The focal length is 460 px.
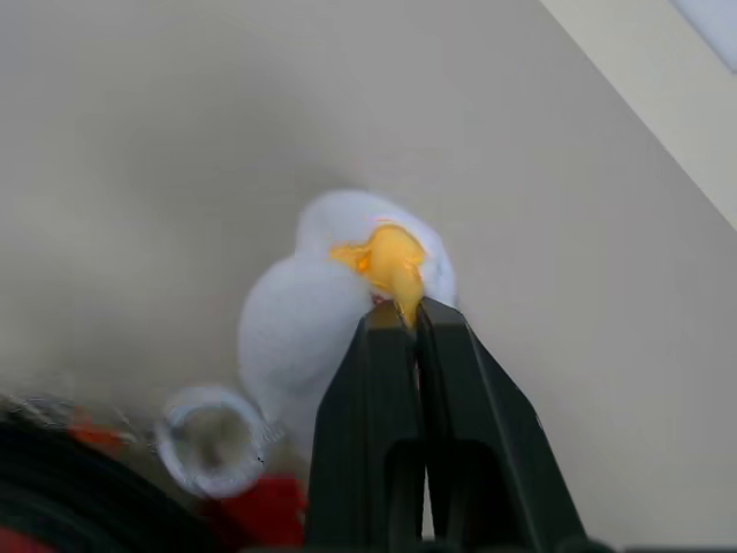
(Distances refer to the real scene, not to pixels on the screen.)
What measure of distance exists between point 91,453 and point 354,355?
0.244 ft

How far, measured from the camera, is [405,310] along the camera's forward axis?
0.297ft

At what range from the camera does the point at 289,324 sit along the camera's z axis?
0.099 meters

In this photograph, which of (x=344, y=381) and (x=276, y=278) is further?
(x=276, y=278)

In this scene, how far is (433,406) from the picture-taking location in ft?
0.228

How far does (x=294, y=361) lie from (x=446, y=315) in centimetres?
3.5

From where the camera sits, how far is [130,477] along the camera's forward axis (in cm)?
10.6

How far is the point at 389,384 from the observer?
2.64 inches

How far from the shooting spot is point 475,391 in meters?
0.066

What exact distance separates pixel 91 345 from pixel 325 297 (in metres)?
0.066

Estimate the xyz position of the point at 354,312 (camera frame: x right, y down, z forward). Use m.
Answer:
(-0.002, 0.008, 0.096)

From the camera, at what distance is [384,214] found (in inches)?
5.23

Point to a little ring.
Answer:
(211,436)

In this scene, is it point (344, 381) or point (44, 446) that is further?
point (44, 446)

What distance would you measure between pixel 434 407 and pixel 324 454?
0.059ft

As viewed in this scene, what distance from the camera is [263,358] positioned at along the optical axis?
0.099 meters

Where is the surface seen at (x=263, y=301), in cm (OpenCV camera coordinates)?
(-2.2, 0.6, 10.2)
